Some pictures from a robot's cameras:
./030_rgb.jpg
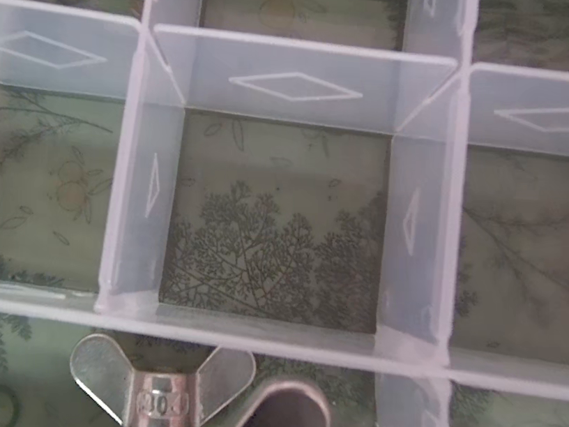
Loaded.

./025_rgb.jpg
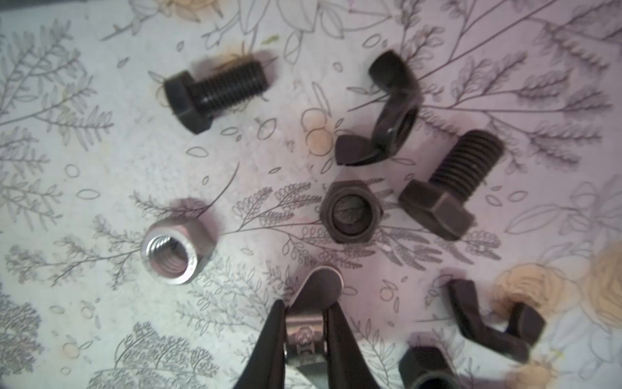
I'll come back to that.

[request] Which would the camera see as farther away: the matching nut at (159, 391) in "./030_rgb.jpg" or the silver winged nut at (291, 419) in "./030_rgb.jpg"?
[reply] That would be the matching nut.
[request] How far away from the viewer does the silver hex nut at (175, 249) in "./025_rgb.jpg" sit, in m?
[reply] Looks like 0.092 metres.
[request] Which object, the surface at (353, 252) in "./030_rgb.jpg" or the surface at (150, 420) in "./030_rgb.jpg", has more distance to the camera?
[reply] The surface at (353, 252) in "./030_rgb.jpg", by depth.
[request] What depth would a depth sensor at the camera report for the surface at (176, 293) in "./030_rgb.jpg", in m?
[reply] Somewhere near 0.155 metres.
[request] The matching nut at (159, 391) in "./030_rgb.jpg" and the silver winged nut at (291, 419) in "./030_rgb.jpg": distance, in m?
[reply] Straight line: 0.067 metres.
